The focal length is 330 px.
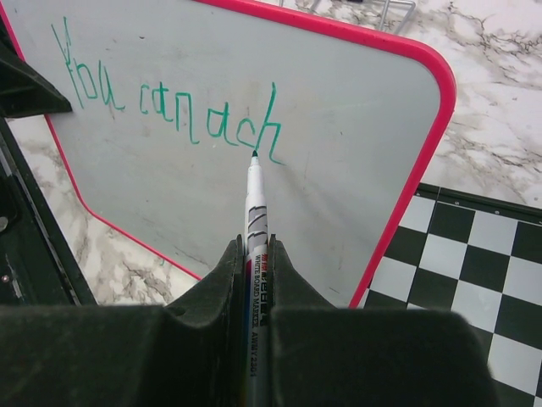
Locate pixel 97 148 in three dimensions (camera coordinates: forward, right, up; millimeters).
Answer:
(323, -172, 55)

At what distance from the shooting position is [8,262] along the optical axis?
1.729 feet

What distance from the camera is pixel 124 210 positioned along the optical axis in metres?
0.364

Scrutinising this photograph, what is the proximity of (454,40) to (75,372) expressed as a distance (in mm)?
515

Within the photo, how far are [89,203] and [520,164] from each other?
0.490 meters

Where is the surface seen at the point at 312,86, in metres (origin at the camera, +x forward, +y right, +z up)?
(0.174, 0.021, 0.062)

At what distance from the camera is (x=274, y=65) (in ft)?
0.585

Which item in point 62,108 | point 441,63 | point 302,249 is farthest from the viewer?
point 62,108

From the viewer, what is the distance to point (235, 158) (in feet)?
0.767

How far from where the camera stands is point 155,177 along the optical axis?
0.299 meters

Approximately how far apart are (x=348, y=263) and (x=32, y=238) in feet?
1.746

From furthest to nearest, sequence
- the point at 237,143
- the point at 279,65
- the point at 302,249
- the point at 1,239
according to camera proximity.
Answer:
1. the point at 1,239
2. the point at 302,249
3. the point at 237,143
4. the point at 279,65

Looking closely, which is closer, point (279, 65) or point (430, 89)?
point (430, 89)

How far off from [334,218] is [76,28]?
0.230m

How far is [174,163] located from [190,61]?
9.2 centimetres

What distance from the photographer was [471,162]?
0.361 metres

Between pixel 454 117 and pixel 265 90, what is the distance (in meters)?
0.293

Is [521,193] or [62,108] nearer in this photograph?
[62,108]

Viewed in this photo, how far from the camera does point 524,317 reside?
28.2 centimetres

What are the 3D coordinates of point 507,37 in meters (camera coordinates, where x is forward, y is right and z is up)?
(0.399, 0.285, 0.203)

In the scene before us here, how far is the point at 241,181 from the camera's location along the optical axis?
24.4cm

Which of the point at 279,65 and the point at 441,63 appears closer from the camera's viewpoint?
the point at 441,63

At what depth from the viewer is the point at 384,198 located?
0.625 feet
